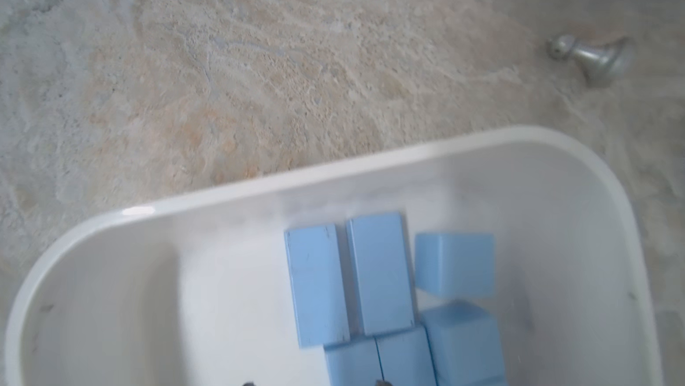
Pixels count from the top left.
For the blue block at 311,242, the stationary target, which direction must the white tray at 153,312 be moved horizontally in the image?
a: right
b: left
a
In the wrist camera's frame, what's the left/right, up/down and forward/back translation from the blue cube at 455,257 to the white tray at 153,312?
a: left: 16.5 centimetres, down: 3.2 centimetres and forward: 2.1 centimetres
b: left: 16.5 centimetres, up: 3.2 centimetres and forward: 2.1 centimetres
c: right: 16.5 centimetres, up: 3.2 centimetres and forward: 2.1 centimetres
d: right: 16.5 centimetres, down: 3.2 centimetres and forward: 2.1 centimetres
a
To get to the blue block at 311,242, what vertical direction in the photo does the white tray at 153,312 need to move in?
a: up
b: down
a
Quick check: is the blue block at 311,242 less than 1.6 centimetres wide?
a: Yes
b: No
b
